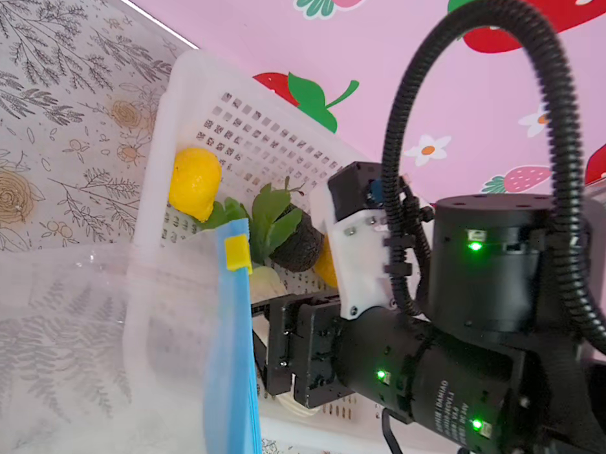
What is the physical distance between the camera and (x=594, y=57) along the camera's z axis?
0.603 metres

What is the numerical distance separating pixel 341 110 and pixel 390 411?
1.482 ft

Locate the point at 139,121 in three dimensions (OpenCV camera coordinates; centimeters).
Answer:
(-15.9, -9.2, 41.8)

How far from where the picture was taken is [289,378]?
292 mm

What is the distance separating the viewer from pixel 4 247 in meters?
0.289

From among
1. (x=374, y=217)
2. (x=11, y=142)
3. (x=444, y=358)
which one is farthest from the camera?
(x=11, y=142)

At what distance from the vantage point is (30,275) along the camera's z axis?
29.3 cm

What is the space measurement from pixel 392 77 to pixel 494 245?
442 millimetres

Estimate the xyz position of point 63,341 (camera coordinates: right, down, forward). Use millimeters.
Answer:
(-175, 78, 288)

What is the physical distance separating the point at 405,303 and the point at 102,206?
25.3cm

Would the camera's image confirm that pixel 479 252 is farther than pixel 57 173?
No

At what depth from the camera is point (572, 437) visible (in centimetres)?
18.6

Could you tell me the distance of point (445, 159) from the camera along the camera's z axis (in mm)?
727

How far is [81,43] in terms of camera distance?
407 millimetres

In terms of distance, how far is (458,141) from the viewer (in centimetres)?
69.9

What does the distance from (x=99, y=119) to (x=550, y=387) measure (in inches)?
14.99

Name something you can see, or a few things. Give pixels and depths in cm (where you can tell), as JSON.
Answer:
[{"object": "zipper", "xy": [235, 374]}, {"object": "bag", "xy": [41, 403], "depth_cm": 26.2}]

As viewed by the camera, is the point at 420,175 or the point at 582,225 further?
the point at 420,175
